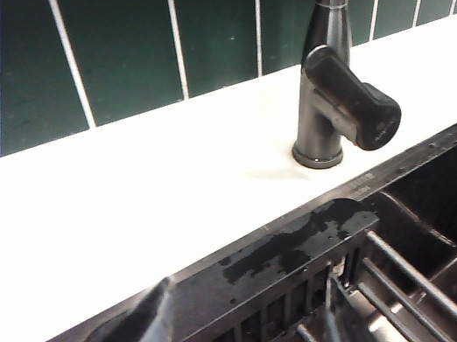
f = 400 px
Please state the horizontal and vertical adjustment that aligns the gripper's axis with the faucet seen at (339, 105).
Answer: It's 0.041 m to the right and 0.028 m down in the gripper's frame.
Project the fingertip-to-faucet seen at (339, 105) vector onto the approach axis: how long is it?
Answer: Looks like 0.166 m.
